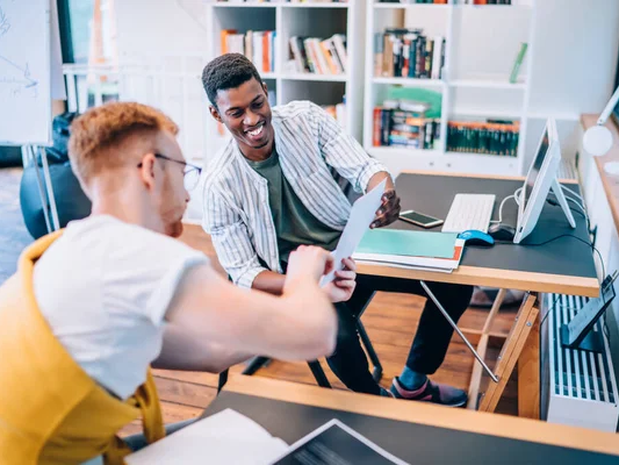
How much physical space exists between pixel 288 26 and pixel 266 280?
2343 mm

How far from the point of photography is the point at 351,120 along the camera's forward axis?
12.5ft

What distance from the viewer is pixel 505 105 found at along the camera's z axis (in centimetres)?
430

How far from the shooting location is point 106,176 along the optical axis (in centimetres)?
94

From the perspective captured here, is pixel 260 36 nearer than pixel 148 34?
Yes

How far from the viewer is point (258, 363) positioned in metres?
2.43

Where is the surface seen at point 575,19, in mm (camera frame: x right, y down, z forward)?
(1646, -1319, 3970)

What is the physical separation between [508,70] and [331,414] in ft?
11.9

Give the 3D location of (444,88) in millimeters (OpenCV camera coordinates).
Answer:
(756, -805, 3609)

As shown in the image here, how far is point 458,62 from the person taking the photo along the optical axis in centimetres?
406

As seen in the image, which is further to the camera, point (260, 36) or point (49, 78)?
point (260, 36)

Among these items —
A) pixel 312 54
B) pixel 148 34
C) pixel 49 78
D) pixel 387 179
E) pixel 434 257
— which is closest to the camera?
pixel 434 257

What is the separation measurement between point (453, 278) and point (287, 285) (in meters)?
0.78

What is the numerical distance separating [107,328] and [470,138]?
10.5 ft

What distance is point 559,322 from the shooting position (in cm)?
221

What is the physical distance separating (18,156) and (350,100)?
3.64 metres

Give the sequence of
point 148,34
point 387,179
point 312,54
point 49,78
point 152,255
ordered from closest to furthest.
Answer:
point 152,255 → point 387,179 → point 49,78 → point 312,54 → point 148,34

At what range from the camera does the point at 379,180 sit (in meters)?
2.12

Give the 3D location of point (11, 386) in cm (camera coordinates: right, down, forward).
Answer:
(-39, 20, 85)

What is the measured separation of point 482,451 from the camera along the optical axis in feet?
3.20

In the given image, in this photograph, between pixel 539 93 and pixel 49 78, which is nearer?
pixel 49 78

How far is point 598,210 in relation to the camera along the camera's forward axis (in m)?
2.71

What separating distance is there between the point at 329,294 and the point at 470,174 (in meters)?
1.36
